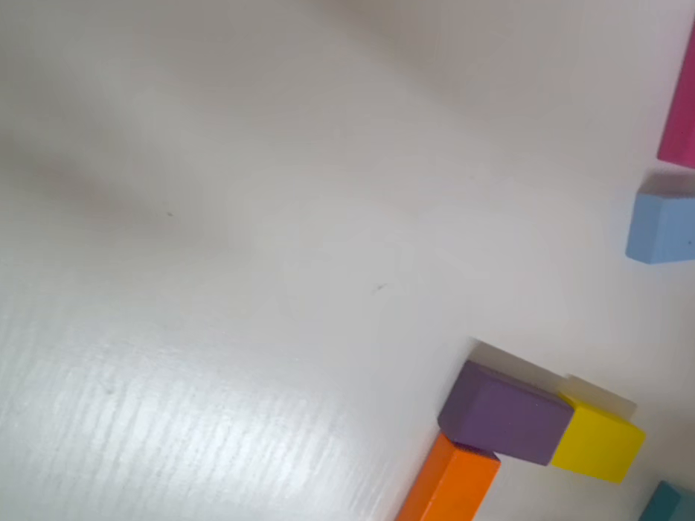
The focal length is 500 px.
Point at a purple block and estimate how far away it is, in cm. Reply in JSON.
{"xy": [500, 414], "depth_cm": 20.8}
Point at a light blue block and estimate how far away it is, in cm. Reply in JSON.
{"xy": [683, 228], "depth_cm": 22.6}
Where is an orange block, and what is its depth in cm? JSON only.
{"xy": [445, 496], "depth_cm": 20.8}
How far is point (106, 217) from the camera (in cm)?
13.7
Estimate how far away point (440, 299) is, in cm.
19.4
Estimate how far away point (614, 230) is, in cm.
22.7
